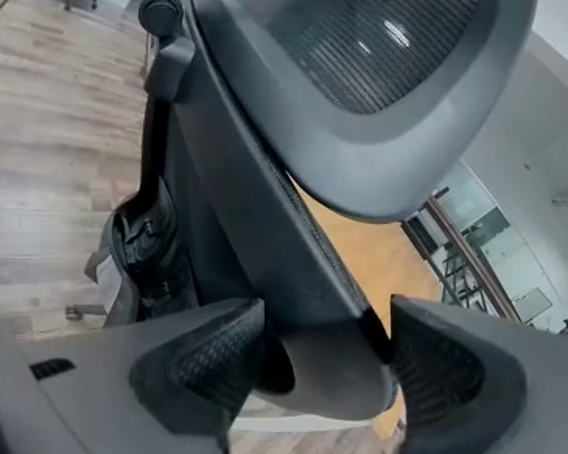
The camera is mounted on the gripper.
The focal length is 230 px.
**Question:** How far does the camera sit from the point at (422, 285), in m? No need to be exact.
**Answer:** Roughly 1.0 m from the viewpoint.

**Question:** How far does the camera sit from the point at (308, 300), in m? No need to be exact.
**Answer:** Roughly 0.1 m from the viewpoint.

**Question:** How far does the camera sit from the point at (483, 207), in m? No need to be exact.
**Answer:** Roughly 5.0 m from the viewpoint.

**Question:** How far does the camera sit from the point at (128, 134), in m? No need to be exact.
**Answer:** Roughly 1.3 m from the viewpoint.

**Question:** How far does the camera sit from the point at (142, 47), in m? No need to be exact.
**Answer:** Roughly 1.8 m from the viewpoint.

**Question:** How far does the camera sit from the point at (293, 310), in m? No need to be exact.
**Answer:** Roughly 0.1 m from the viewpoint.

**Question:** I need the actual distance from the point at (308, 300) to the point at (422, 285), not the on-screen one. Report lengths in m. No need to be exact.
**Answer:** They're about 1.1 m apart.

**Question:** Along the viewing direction, how far away is the point at (470, 188), in m? No need to be exact.
**Answer:** The point at (470, 188) sits about 5.2 m away.

